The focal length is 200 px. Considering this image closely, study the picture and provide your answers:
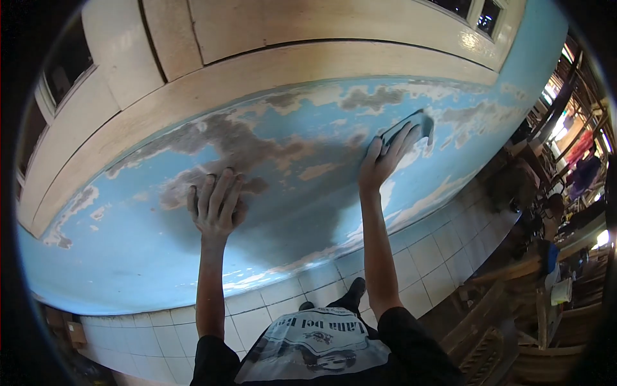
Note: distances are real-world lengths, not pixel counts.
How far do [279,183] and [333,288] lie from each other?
50.23 inches

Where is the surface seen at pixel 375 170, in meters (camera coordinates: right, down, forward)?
(0.104, -0.049, 0.351)

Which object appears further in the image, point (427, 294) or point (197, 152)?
point (427, 294)

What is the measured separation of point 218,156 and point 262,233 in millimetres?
284

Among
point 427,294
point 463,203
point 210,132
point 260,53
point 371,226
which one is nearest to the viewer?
point 260,53

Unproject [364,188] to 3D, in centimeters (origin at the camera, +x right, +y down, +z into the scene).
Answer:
(8.7, -1.6, 37.4)

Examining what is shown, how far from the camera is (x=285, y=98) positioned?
7.37 inches

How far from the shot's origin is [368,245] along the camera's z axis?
1.268 feet

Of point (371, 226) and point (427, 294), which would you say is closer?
point (371, 226)

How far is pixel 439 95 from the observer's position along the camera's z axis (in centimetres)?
26.2

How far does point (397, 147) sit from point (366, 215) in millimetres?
149

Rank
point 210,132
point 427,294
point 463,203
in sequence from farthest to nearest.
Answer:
point 463,203
point 427,294
point 210,132

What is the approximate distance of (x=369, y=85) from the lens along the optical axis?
0.688 ft

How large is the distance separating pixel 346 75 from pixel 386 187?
0.406 metres

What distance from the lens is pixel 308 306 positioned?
1285 mm

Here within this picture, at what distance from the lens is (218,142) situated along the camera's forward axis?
19.8 cm

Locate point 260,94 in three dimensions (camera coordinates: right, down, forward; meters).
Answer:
(-0.059, -0.103, 0.173)

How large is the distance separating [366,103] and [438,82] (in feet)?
0.451

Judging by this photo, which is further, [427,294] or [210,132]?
[427,294]

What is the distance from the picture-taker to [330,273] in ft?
4.665

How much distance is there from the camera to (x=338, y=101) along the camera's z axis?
0.218 metres

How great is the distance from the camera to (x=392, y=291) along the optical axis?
349mm

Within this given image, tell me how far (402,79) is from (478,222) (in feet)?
7.154
